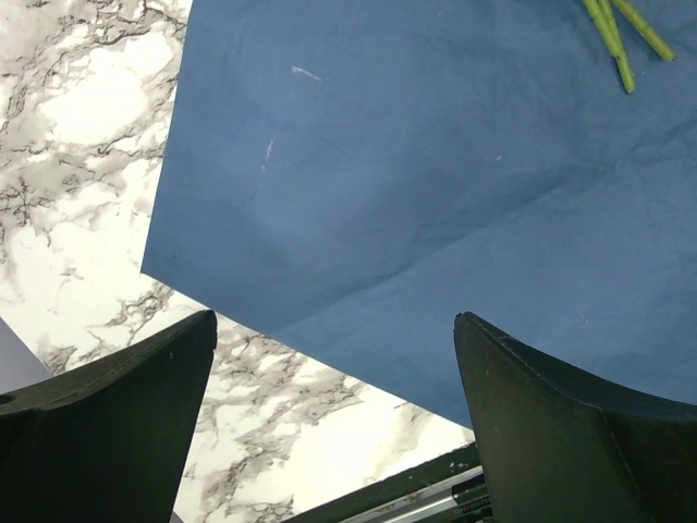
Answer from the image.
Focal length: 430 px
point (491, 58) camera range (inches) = 9.4
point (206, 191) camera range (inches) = 11.4
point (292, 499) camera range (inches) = 14.5
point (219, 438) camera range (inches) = 14.2
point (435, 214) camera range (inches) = 10.7
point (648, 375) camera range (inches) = 11.0
